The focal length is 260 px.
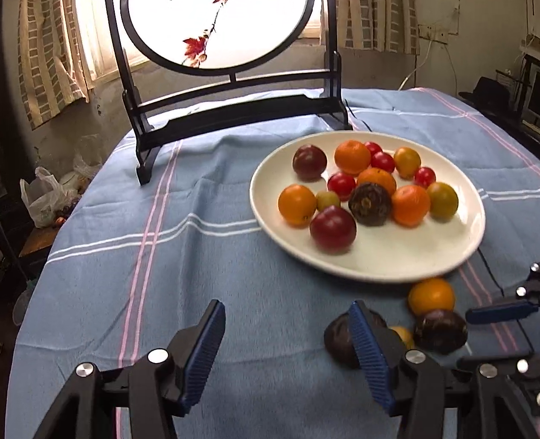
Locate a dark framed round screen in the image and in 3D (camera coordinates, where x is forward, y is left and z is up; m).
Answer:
[221,45], at (0.339, 0.079, 0.272)

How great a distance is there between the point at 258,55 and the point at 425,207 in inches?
13.19

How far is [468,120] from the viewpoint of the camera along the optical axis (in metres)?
0.46

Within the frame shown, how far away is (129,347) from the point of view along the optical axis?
0.586 feet

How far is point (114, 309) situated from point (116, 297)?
0.01 metres

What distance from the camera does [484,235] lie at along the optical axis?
8.72 inches

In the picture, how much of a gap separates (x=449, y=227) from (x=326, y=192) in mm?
137

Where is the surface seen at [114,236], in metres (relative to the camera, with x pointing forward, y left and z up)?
(0.282, 0.192, -0.017)

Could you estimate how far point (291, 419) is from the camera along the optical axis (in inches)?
5.18

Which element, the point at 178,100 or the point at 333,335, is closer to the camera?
the point at 333,335

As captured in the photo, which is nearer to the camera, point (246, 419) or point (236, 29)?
point (246, 419)

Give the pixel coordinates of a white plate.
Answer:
(451, 254)

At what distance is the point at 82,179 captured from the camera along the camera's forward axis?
96.1 centimetres

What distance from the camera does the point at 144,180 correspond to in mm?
376

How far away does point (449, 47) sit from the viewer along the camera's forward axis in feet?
2.87

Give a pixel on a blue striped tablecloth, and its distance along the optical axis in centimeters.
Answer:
(187, 259), 22.7 centimeters

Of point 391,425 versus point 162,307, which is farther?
point 162,307

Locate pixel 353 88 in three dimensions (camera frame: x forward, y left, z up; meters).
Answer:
(1.054, -0.371, 0.610)

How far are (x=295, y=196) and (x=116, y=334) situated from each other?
20.9cm

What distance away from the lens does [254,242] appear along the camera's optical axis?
255mm
